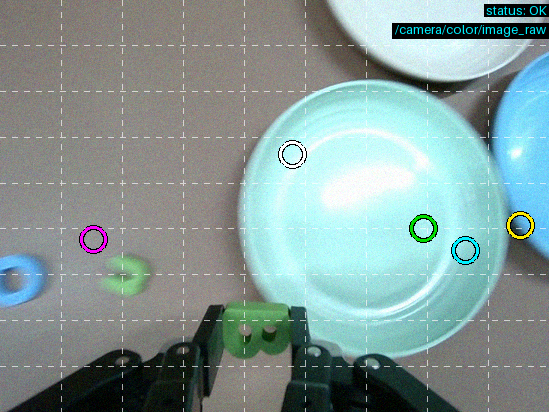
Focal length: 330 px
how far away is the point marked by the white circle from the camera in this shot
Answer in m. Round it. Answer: 0.25
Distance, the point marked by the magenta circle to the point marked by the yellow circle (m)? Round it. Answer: 0.33
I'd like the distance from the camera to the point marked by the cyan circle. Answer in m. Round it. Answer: 0.26
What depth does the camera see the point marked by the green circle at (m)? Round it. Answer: 0.26
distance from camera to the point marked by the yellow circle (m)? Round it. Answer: 0.26
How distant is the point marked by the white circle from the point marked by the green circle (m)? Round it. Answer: 0.12
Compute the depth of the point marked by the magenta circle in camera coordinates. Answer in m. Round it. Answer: 0.24
